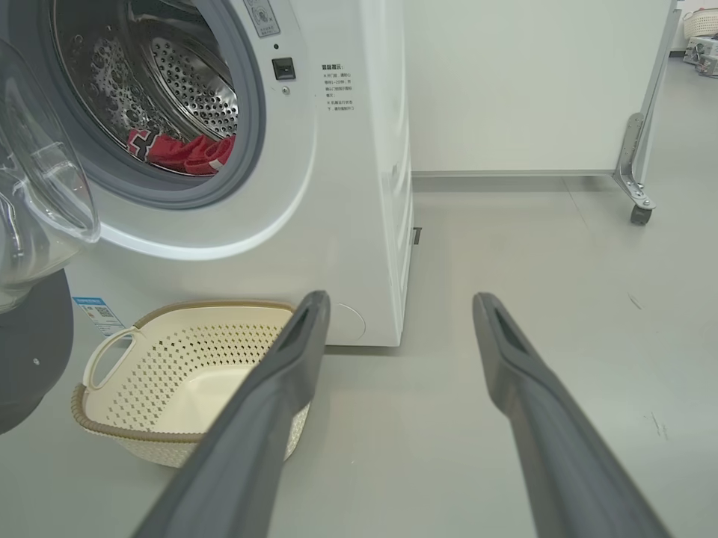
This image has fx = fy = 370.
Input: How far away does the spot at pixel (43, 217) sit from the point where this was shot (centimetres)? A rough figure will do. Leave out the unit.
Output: 31
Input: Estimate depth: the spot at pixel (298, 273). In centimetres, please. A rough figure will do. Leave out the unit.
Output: 54
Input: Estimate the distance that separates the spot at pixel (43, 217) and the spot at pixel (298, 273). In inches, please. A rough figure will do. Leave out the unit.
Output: 11
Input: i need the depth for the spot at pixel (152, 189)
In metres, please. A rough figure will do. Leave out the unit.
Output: 0.52
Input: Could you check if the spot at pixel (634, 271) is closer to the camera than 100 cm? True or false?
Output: True
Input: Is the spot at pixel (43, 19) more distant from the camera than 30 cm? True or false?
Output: True
